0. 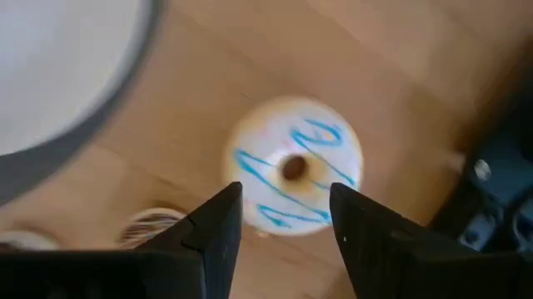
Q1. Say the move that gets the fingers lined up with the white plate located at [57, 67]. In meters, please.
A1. 0.118 m to the left, then 0.047 m up.

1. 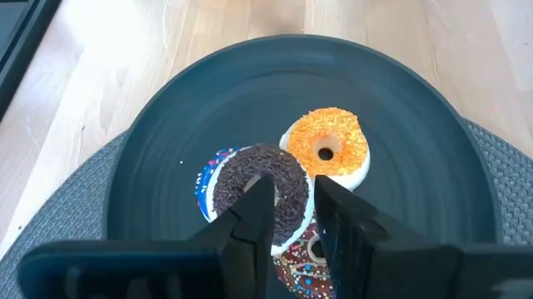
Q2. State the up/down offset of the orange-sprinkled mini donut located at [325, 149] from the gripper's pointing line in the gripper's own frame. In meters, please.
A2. 0.005 m up.

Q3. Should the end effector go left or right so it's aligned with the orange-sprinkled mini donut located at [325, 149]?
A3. Right.

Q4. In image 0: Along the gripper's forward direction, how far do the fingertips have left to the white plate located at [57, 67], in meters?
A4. 0.048 m.

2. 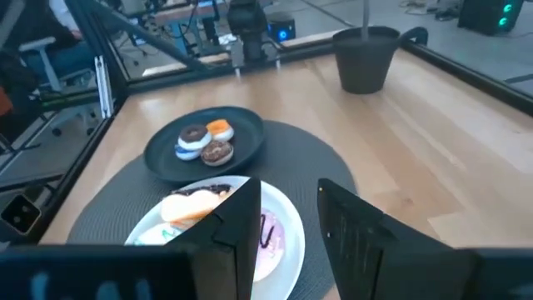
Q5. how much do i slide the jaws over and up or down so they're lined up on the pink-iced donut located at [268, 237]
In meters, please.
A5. 0.009 m to the left, then 0.113 m down.

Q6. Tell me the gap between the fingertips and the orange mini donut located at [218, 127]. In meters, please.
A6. 0.351 m.

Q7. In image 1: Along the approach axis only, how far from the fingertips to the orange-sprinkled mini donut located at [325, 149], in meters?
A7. 0.040 m.

